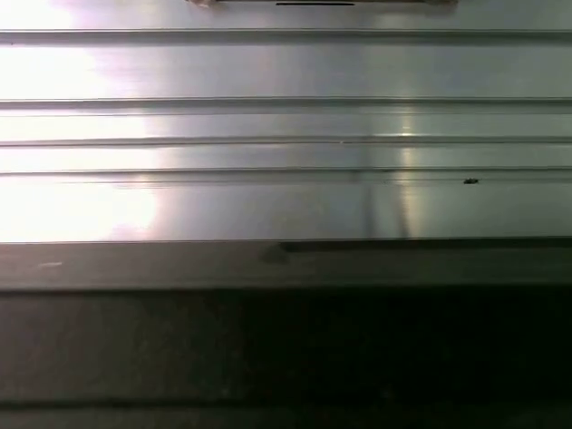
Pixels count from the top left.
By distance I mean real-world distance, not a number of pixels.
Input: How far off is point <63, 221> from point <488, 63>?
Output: ~0.265 metres
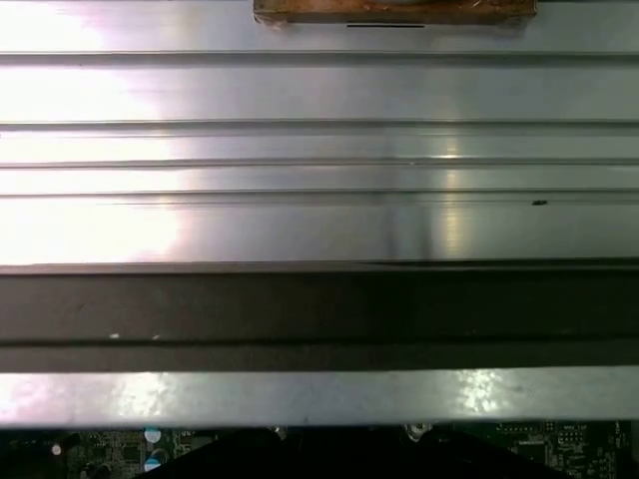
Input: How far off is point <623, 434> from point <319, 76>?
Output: ~0.246 metres
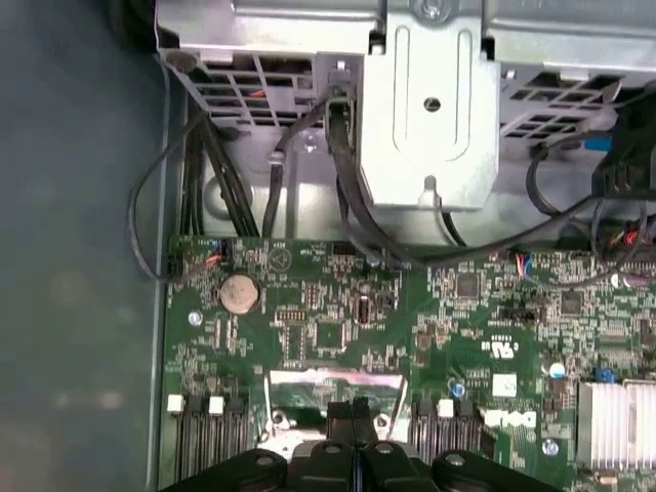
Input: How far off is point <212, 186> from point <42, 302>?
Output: ~0.129 metres
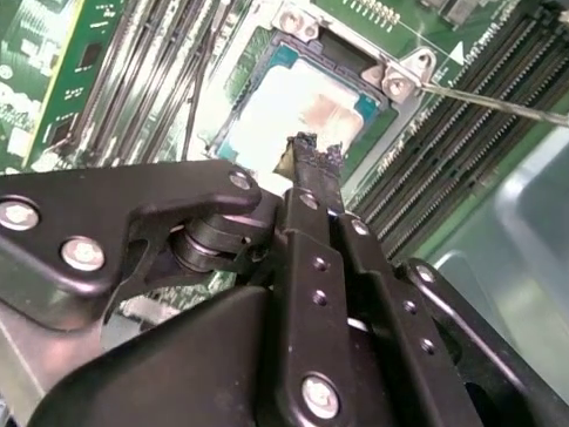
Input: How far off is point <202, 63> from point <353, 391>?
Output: ~0.142 metres
